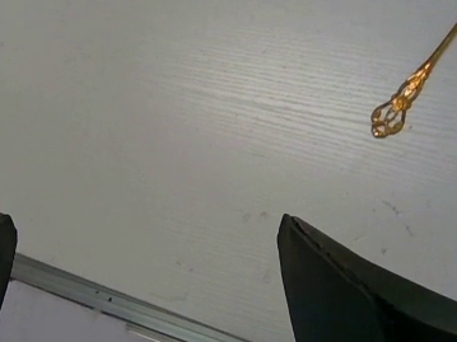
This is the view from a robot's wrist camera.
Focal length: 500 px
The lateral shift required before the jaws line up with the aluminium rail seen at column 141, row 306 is 17 millimetres left.
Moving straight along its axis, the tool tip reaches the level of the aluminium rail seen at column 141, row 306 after 109 millimetres.
